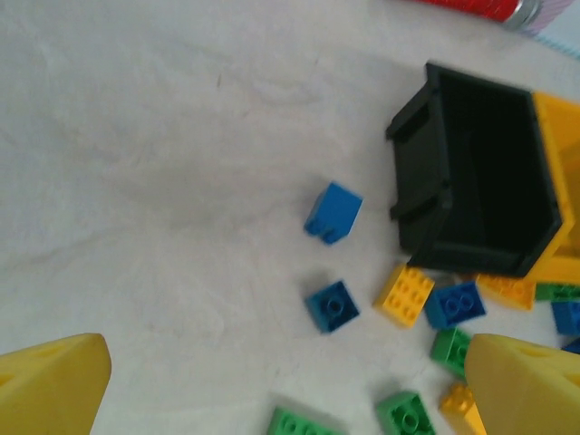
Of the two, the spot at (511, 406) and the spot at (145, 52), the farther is the spot at (145, 52).
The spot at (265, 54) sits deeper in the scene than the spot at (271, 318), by 8.4 cm.
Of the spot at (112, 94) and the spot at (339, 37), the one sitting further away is the spot at (339, 37).
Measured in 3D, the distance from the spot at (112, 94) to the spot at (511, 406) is 34.2 cm.
